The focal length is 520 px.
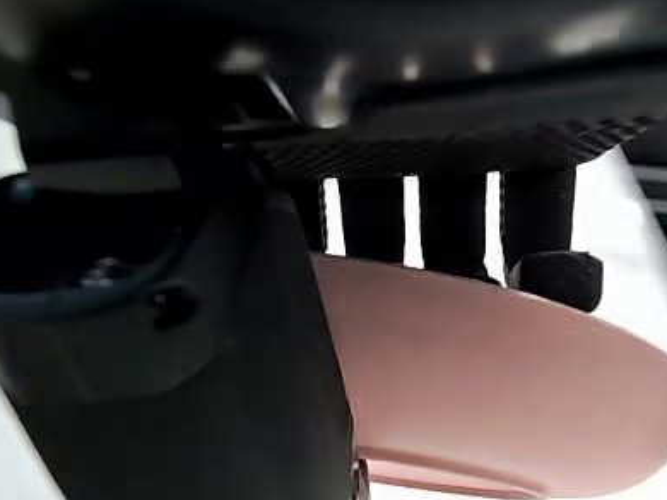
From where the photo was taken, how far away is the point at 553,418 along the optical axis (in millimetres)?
85

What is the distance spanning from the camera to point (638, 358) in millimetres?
85

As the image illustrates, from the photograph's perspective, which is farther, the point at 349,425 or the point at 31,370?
the point at 349,425

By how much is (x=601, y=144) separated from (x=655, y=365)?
0.043 meters

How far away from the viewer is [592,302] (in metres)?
0.104

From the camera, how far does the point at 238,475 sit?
2.27 inches

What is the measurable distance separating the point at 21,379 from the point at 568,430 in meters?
0.083

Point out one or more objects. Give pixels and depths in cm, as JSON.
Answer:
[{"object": "plate", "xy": [512, 394], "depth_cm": 8.3}]

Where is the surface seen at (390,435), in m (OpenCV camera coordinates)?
(0.010, 0.031, 0.084)

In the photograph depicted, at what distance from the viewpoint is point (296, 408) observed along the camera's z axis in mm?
60

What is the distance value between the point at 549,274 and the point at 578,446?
3.6cm

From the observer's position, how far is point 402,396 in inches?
3.22

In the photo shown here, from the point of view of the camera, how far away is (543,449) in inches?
3.43

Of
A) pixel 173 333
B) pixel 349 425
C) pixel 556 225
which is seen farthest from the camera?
pixel 556 225

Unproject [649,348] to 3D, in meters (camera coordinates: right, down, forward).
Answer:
(0.057, 0.017, 0.085)

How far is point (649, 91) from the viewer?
0.053 m

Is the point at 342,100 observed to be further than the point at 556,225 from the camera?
No
